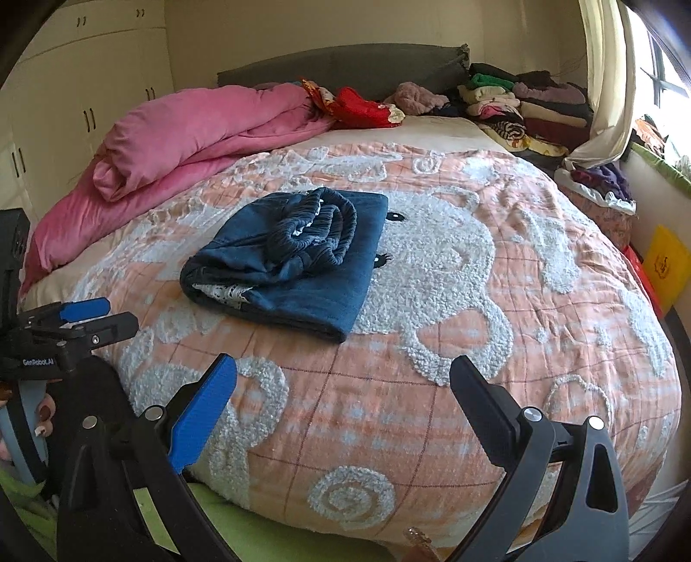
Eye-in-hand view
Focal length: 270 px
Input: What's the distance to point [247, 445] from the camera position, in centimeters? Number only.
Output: 16.6
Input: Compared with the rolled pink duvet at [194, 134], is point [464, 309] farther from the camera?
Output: No.
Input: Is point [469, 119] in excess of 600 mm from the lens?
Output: Yes.
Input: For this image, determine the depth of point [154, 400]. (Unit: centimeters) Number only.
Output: 19.3
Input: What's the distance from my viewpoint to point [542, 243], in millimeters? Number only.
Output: 270
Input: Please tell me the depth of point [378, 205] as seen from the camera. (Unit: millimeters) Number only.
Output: 328
